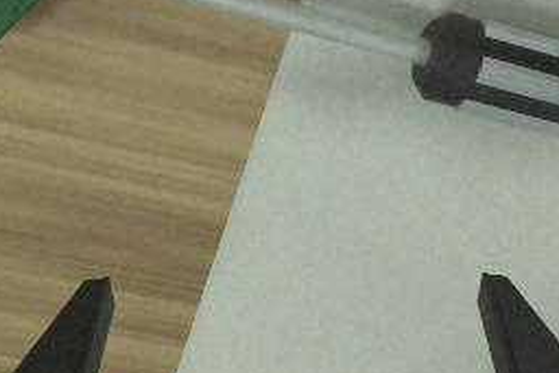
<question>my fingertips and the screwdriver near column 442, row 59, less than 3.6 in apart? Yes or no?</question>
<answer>yes</answer>
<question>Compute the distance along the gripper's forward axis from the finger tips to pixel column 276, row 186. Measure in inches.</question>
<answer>~2.9 in</answer>
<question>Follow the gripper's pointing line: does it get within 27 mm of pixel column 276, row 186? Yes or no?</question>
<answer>no</answer>
